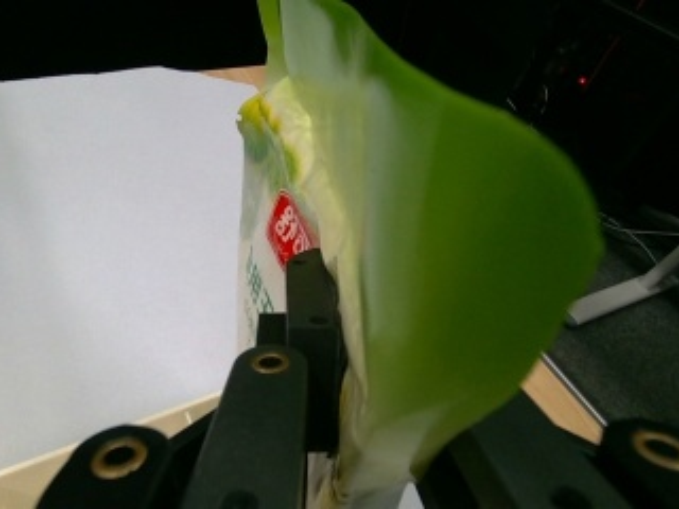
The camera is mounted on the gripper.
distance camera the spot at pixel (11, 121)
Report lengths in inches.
17.5 inches.

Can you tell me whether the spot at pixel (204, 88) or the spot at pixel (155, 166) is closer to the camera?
The spot at pixel (155, 166).

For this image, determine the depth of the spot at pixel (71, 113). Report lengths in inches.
18.7 inches.

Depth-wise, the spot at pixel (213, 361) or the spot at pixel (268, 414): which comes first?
The spot at pixel (268, 414).

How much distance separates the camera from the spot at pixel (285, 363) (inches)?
2.9 inches.

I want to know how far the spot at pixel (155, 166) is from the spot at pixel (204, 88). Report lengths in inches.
6.7 inches.

